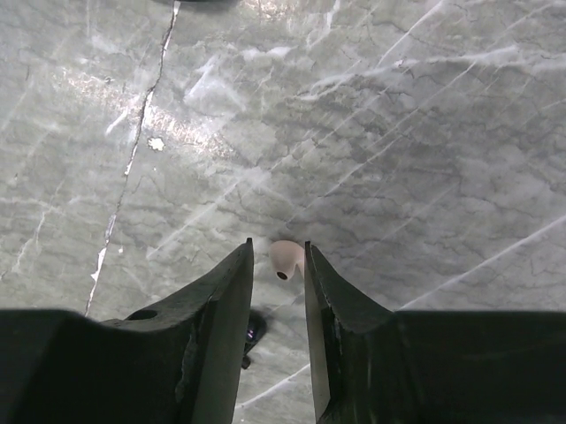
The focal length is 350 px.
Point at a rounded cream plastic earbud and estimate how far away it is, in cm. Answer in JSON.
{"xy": [286, 253], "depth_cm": 16.4}
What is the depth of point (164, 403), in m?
0.056
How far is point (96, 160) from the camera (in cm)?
15.7
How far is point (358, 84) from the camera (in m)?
0.135
